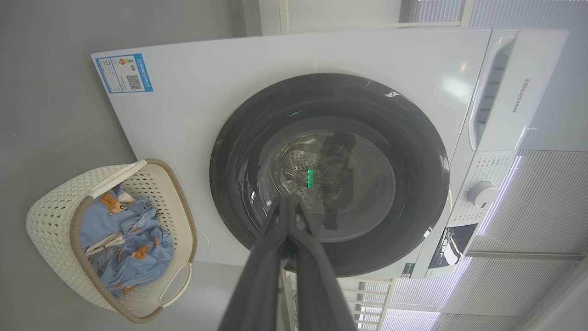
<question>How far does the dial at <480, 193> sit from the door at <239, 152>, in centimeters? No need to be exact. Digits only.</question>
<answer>47</answer>
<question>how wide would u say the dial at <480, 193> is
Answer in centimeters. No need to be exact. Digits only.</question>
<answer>5</answer>
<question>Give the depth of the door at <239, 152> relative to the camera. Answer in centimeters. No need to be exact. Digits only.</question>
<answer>43</answer>
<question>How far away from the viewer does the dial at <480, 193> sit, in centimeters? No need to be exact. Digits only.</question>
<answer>42</answer>
